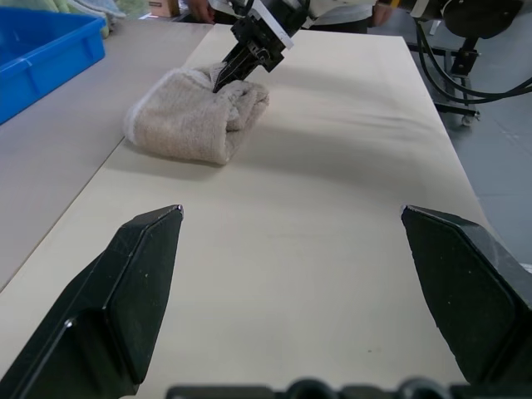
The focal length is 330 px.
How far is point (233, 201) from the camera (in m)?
0.30
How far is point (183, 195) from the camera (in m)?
0.31
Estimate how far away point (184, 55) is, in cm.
55.8
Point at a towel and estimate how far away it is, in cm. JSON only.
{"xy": [181, 120], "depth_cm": 33.3}
